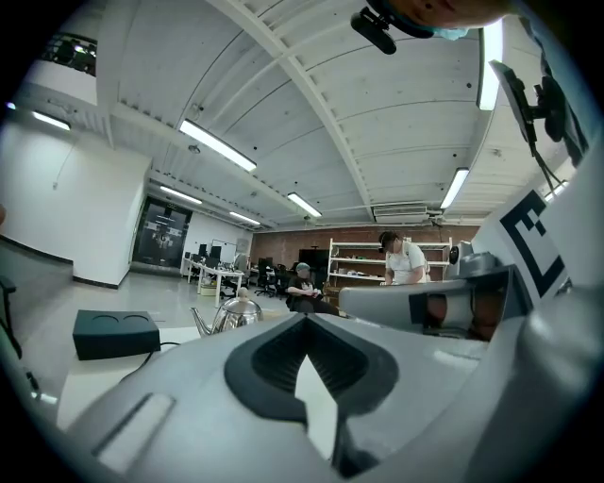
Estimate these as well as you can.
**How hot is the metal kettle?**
I can't tell the kettle's temperature from a photo.

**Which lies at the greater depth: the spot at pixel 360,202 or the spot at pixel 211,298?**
Of the spot at pixel 360,202 and the spot at pixel 211,298, the more distant from the viewpoint is the spot at pixel 360,202.

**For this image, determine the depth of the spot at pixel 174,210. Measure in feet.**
From the viewpoint of this photo, the spot at pixel 174,210 is 12.1 feet away.

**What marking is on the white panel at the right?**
It has a bold black angular, bracket-like outline with small black blocks inside.

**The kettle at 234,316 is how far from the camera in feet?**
The kettle at 234,316 sits 0.9 feet from the camera.

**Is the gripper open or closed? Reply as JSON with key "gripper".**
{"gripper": "open"}

